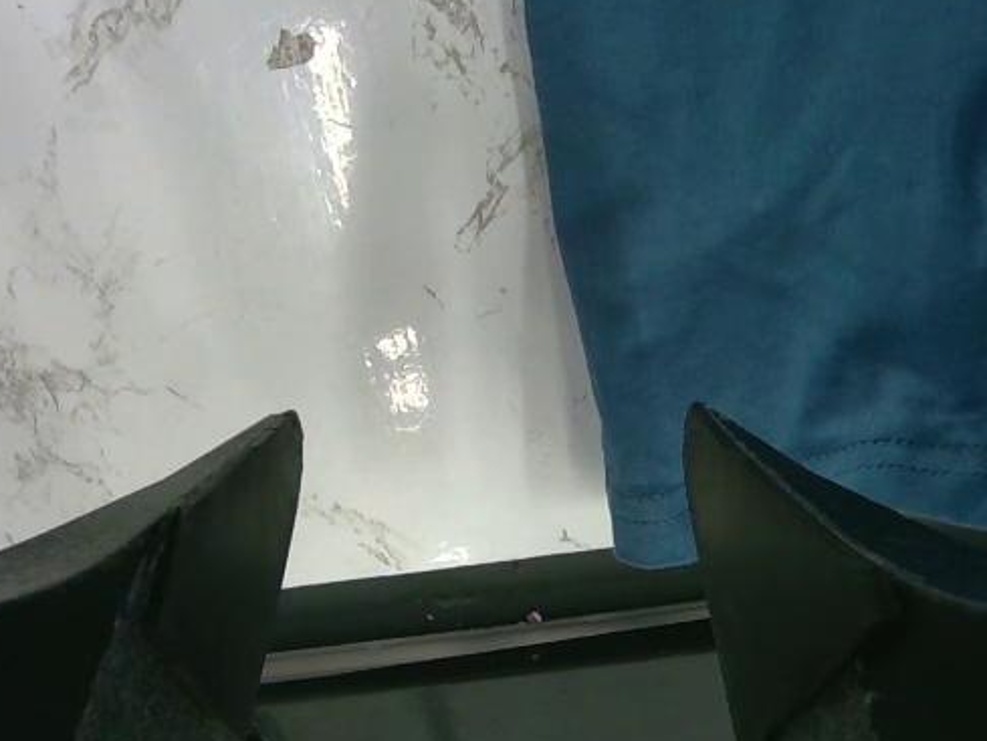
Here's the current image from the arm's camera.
How far in the gripper's pointing direction does the hem near (870, 459) lie beyond the fingertips? Round it. Around 2 centimeters.
Estimate the distance from the fingertips to the dark rail near (445, 594). Round it. Around 10 centimeters.
Compared with the jaws, is the hem near (870, 459) on the left or the right? Right.
